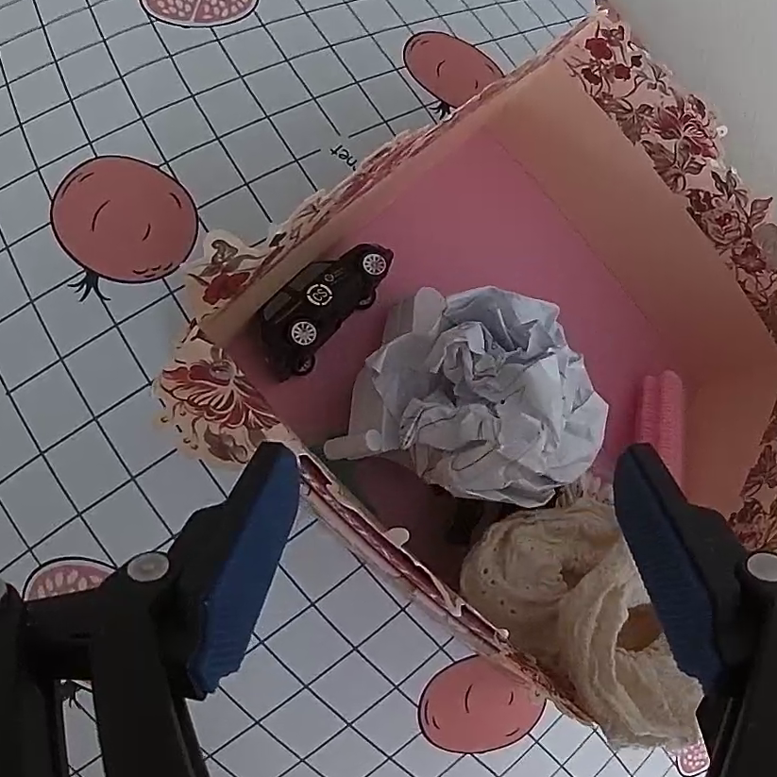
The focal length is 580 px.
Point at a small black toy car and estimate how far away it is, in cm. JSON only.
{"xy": [305, 312], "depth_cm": 22.7}
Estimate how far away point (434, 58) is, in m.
0.340
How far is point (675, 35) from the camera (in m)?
0.482
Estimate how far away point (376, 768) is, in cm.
20.8
